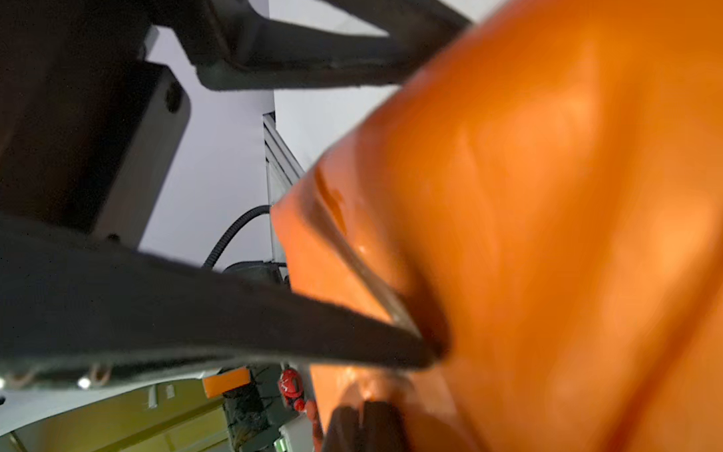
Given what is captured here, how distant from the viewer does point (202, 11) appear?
0.10m

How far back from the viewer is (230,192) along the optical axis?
0.76m

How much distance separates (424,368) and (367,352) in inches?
0.52

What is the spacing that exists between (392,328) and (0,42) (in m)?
0.07

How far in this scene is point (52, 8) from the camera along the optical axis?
7.6cm

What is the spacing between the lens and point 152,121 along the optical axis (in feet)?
0.36

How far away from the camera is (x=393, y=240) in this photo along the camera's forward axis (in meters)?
0.08

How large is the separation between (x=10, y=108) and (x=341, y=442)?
0.257 feet

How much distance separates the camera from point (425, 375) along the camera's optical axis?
3.18 inches

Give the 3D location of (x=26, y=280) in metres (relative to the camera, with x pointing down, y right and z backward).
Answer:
(0.006, -0.041, -0.056)

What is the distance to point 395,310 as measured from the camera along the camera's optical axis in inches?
3.22

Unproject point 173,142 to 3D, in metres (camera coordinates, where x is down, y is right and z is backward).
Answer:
(-0.022, -0.052, -0.122)

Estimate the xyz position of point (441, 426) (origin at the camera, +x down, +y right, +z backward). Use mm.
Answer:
(31, 13, -80)

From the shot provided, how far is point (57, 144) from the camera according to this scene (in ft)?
0.29

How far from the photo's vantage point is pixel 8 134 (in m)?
0.07
